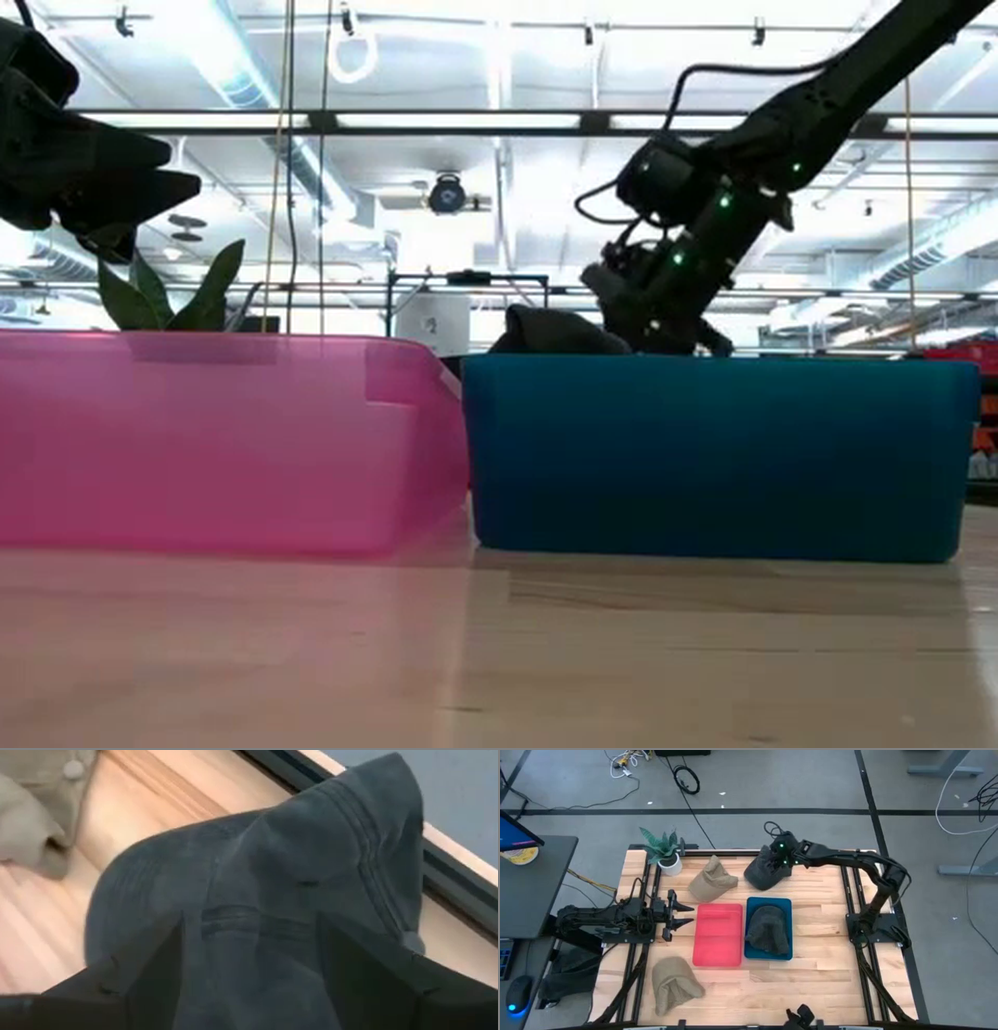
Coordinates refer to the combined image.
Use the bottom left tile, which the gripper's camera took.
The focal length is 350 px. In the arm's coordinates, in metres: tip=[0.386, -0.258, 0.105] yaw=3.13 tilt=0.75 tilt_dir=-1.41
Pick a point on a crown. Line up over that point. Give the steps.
Crown: at (250, 950)
Spot straight below the gripper: (263, 951)
Error right in the picture ≈ -0.006 m
Error up in the picture ≈ 0.000 m
Picture right, in the arm's axes = (cos(yaw), sin(yaw)) = (cos(3.13), sin(3.13)) = (-1.000, 0.012)
Picture up, in the arm's axes = (-sin(yaw), cos(yaw)) = (-0.012, -1.000)
Move = error right · picture right + error up · picture up = -0.006 · (-1.000, 0.012) + 0.000 · (-0.012, -1.000) = (0.006, 0.000) m
Goal = tip + move = (0.386, -0.258) + (0.006, 0.000) = (0.392, -0.258) m
Distance to move = √(0.006² + 0.000²) = 0.006 m
Lined up before moving (within 0.02 m)? 0.006 < 0.02, so yes
